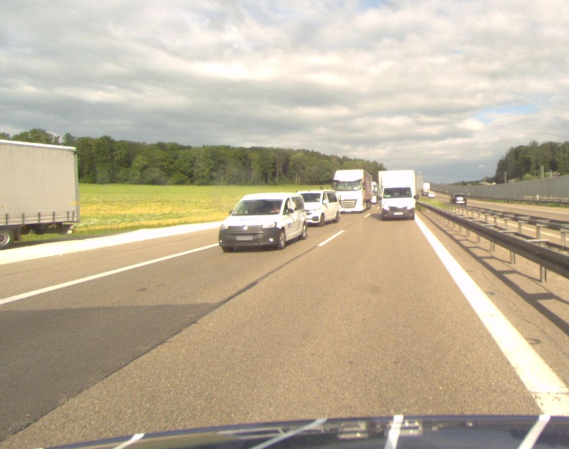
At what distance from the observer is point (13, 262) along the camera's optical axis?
52.2ft

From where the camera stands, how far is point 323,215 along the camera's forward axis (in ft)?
75.4

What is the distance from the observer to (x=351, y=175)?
123 ft

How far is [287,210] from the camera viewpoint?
15.8m

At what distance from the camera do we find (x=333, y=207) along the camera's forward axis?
24846mm

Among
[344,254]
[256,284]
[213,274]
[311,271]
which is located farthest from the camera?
[344,254]

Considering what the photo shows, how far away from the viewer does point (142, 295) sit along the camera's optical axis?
8.90 meters

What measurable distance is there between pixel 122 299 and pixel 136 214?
5545cm

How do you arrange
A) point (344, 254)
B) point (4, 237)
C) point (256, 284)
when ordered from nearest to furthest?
point (256, 284), point (344, 254), point (4, 237)

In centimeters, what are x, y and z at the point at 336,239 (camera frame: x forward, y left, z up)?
(1657, -214, -59)

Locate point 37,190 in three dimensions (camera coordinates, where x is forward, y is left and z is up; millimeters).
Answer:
(20012, 9065, 1419)

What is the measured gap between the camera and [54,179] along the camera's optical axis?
20.6 meters

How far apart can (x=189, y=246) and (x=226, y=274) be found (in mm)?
7373

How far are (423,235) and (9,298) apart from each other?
40.2 feet

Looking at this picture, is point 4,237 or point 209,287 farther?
point 4,237

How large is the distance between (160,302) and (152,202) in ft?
266

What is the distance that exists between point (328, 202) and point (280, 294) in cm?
1587

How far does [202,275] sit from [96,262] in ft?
16.7

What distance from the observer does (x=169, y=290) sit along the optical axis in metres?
9.15

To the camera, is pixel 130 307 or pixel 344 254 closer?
pixel 130 307

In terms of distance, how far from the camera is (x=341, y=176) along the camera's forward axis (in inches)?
1485

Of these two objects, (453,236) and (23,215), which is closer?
(453,236)

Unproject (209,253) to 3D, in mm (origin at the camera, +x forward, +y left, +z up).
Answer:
(14960, 2107, -887)
